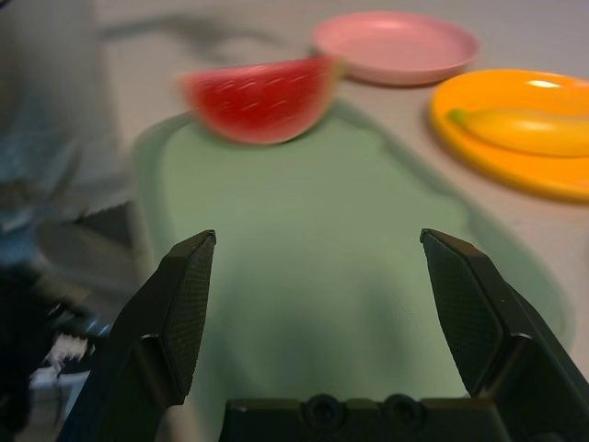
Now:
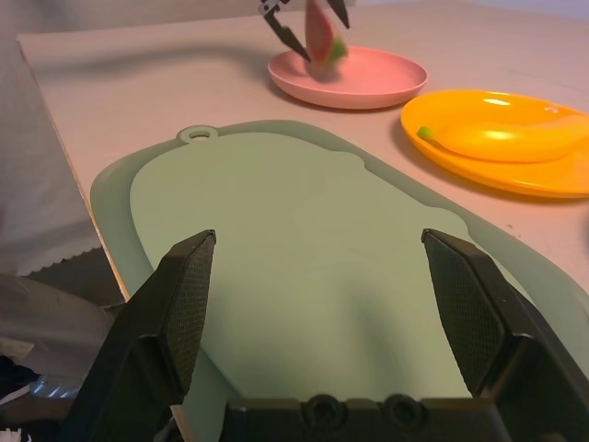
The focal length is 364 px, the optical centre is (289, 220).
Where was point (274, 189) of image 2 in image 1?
[295, 165]
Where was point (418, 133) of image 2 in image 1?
[448, 116]
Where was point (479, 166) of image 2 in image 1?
[503, 157]
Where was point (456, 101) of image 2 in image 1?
[500, 83]
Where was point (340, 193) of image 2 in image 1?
[357, 174]
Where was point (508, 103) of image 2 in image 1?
[557, 85]
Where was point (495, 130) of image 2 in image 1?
[528, 120]
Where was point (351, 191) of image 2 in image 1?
[367, 172]
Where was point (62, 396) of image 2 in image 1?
hidden
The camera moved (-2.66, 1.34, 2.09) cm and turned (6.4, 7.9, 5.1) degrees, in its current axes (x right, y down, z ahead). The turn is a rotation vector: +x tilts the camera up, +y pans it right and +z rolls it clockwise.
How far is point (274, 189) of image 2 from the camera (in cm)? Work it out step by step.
In image 1: (295, 165)
Lens distortion: small
Without the rotation = (295, 165) rotated by (-6.4, -7.9, -5.1) degrees = (242, 208)
Disparity in x = 242 - 274 = -32 px
Pixels from centre = 242 - 289 = -47 px
Depth = (focal length · move right - pixels from centre · move ahead) / disparity = (364 · (-2.66) - (-47) · 2.09) / (-32) = (-968.24 - (-98.23)) / (-32) = -870.01 / (-32) = 27.2 cm
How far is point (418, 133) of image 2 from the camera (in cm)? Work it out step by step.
In image 1: (448, 116)
Lens distortion: small
Without the rotation = (448, 116) rotated by (-6.4, -7.9, -5.1) degrees = (381, 152)
Disparity in x = 381 - 418 = -37 px
Pixels from centre = 381 - 289 = 92 px
Depth = (focal length · move right - pixels from centre · move ahead) / disparity = (364 · (-2.66) - 92 · 2.09) / (-37) = (-968.24 - 192.28) / (-37) = -1160.52 / (-37) = 31.4 cm
